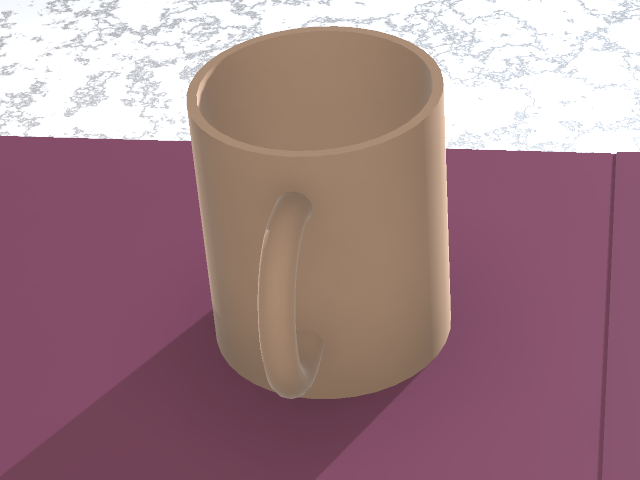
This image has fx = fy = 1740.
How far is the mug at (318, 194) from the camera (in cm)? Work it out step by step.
Physical size: about 11.1 cm
Endpoints: (312, 27), (326, 398)
Apparent size = sqrt((326 - 312)^2 + (398 - 27)^2) = 371 px
Depth = focal length * physical size / apparent size = 1740 * 11.1 / 371 = 52.1 cm
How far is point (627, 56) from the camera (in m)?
3.370
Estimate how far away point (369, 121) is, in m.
0.539
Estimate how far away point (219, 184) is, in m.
0.488
